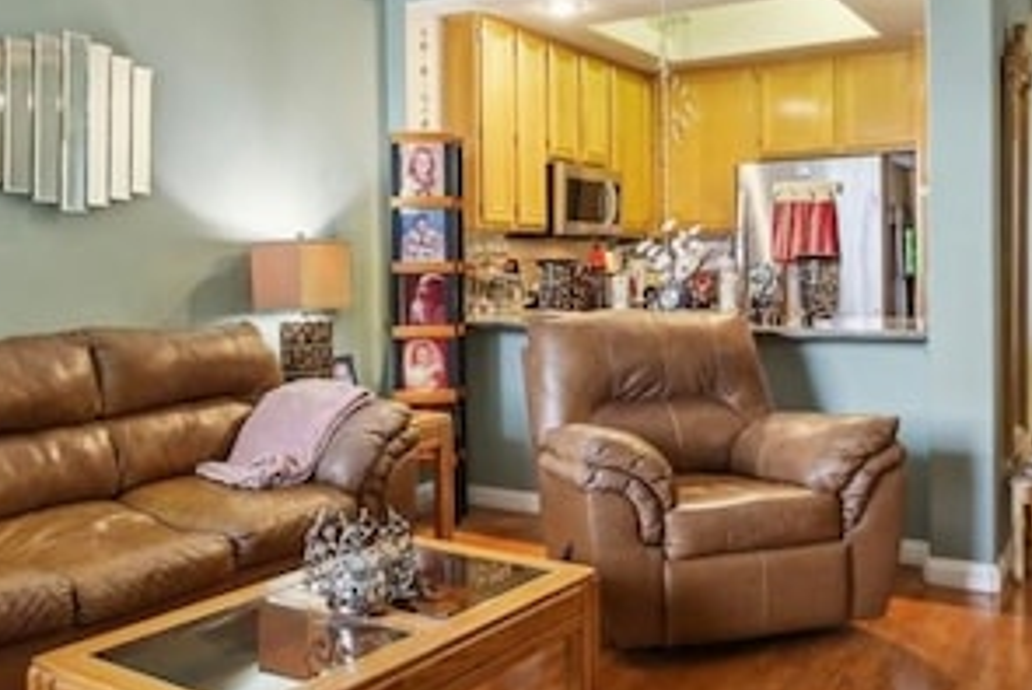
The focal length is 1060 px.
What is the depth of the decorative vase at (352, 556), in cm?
249.9
